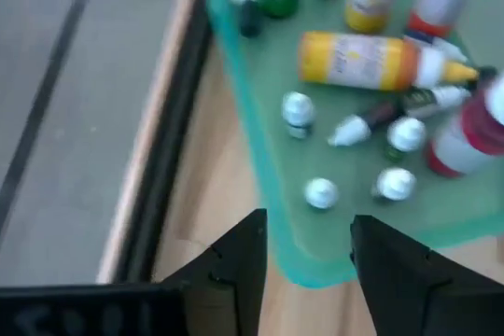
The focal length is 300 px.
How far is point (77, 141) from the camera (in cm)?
123.6
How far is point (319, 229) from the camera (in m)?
0.21
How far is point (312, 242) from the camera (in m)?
0.21
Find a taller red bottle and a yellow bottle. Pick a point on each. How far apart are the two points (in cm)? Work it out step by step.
Taller red bottle: pixel (435, 13), depth ≈ 21.1 cm
Yellow bottle: pixel (358, 61), depth ≈ 20.6 cm
Gap across the image ≈ 6.6 cm
Depth gap = 21.1 - 20.6 = 0.5 cm
Total distance = √(gap across the image² + depth gap²) = √(6.6² + 0.5²) = 6.6 cm
